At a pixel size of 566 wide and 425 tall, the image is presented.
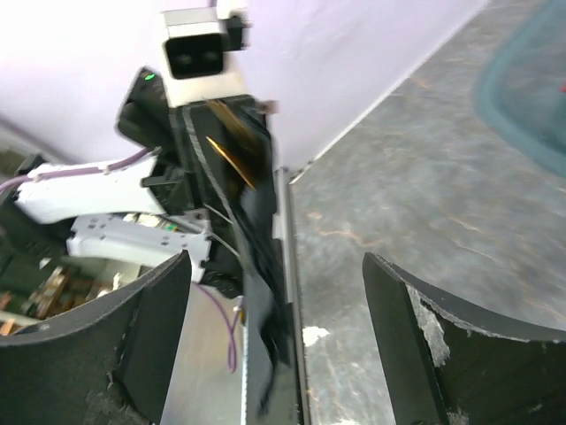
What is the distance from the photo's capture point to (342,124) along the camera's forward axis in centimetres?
71.3

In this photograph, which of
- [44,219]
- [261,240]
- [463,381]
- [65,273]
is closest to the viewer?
[463,381]

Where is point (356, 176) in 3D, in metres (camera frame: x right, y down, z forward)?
(0.128, -0.062, 0.588)

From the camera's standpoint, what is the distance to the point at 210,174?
0.242 metres

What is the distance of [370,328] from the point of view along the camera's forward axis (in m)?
0.430

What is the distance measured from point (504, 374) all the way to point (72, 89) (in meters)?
0.786

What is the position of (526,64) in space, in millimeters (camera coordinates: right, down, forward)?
(302, -183, 420)

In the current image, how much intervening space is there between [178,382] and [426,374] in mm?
802

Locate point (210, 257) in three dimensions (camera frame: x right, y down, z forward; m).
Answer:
(-0.110, 0.068, 0.540)

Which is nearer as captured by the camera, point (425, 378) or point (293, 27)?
point (425, 378)

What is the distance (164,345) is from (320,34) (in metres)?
0.628

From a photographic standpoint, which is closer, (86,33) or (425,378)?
(425,378)

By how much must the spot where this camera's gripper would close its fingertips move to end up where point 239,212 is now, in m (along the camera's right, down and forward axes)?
(-0.026, -0.022, 0.082)

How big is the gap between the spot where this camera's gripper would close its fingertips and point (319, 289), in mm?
404

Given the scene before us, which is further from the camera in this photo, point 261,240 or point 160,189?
point 160,189

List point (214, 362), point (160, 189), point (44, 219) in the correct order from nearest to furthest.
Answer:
point (160, 189) < point (44, 219) < point (214, 362)

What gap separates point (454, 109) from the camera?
1.579 feet

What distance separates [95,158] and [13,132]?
16.1 cm

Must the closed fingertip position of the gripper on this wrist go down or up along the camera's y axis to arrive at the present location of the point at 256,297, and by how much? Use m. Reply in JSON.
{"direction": "down", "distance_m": 0.036}

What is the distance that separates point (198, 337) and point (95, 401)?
0.762 metres

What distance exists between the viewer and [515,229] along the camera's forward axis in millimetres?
346

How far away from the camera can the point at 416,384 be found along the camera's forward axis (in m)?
0.094

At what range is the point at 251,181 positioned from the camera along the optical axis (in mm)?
243

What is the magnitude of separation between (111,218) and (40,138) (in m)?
0.389

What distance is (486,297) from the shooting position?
1.111ft

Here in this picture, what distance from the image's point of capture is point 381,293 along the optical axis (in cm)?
12.5

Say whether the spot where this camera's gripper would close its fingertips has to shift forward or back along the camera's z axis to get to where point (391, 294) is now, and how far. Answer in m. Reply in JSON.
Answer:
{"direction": "back", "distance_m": 0.036}
